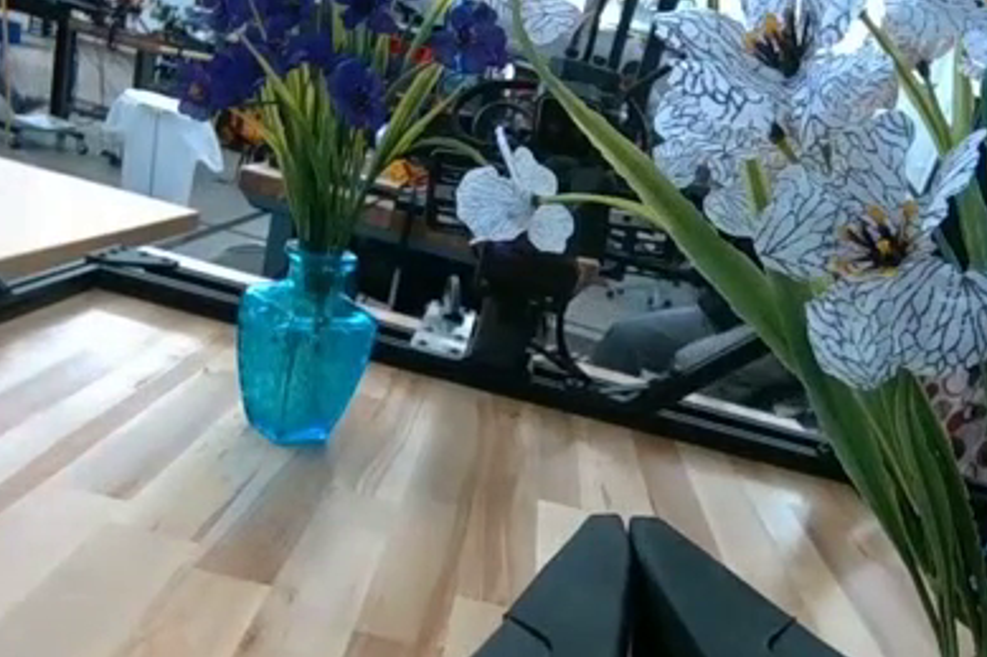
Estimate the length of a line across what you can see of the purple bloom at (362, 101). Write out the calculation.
Actual size ≈ 3.7 cm
Edge pixels: (332, 71), (382, 121)
Apparent size = √((382 - 332)² + (121 - 71)²) = 71 px
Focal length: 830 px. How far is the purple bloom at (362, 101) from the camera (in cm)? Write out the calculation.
Depth = focal length · actual size / apparent size = 830 · 3.7 / 71 = 43.3 cm
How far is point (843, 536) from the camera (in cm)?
66.9
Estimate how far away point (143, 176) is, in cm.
461.0
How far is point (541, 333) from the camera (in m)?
0.78
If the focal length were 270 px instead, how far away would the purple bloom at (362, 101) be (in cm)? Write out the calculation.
Depth = focal length · actual size / apparent size = 270 · 3.7 / 71 = 14.1 cm
